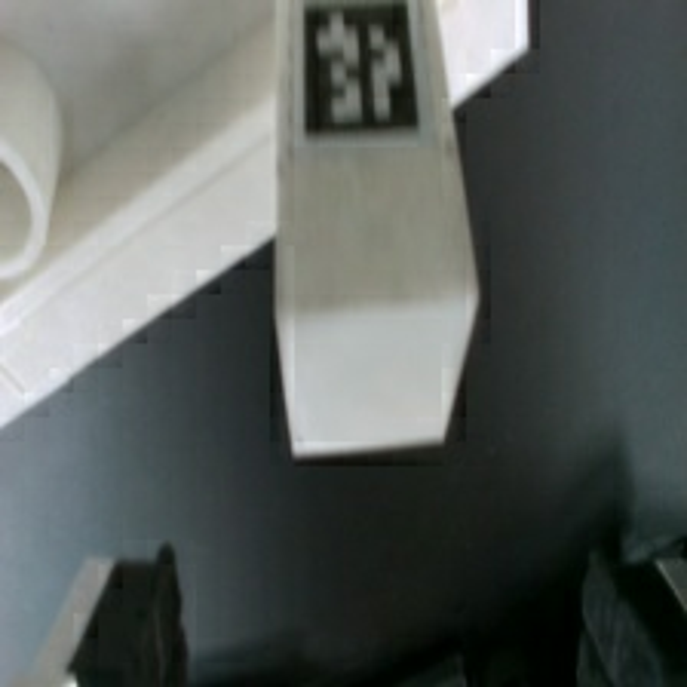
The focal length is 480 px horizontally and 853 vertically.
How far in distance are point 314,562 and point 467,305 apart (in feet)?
0.897

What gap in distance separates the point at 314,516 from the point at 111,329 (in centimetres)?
16.0

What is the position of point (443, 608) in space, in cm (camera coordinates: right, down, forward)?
(7.8, 12.5, 39.9)

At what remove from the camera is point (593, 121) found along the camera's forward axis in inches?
8.24

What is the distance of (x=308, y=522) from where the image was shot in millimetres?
306

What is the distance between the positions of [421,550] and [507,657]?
0.612 ft

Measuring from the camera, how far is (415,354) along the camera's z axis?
78 millimetres

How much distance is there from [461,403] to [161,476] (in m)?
0.168

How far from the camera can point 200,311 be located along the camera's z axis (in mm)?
214

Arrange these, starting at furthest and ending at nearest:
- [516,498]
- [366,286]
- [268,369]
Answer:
[516,498], [268,369], [366,286]

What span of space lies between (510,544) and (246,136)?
0.298 metres

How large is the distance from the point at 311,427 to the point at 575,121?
0.171 m

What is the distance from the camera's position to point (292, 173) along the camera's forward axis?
0.079 m

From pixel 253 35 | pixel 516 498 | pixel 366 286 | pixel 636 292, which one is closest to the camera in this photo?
pixel 366 286

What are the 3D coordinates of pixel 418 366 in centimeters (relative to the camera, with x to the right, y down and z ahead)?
(1.2, 0.3, 8.0)

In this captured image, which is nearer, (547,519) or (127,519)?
(127,519)

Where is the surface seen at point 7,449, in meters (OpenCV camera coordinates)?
(-0.161, 0.030, 0.229)

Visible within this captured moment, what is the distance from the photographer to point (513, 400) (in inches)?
11.40

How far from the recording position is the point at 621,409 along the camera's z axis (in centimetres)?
31.7

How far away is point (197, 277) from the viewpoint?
6.61 inches

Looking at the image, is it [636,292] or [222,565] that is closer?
[636,292]

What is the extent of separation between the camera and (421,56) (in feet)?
0.286

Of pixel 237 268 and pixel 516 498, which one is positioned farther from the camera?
pixel 516 498
